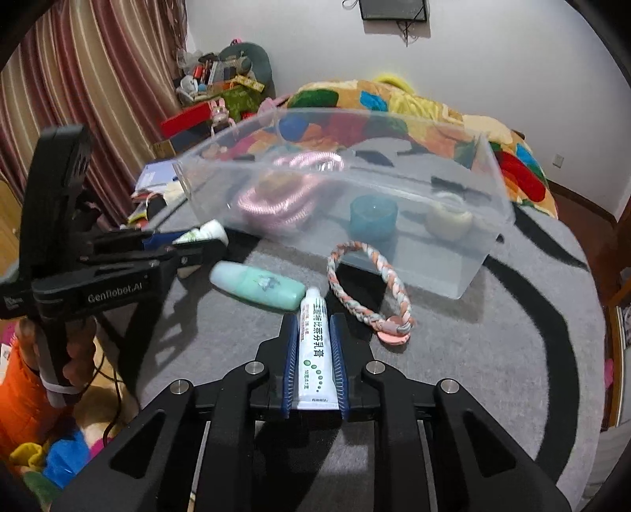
mint bottle position in the image: (258, 284)
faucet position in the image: Not visible.
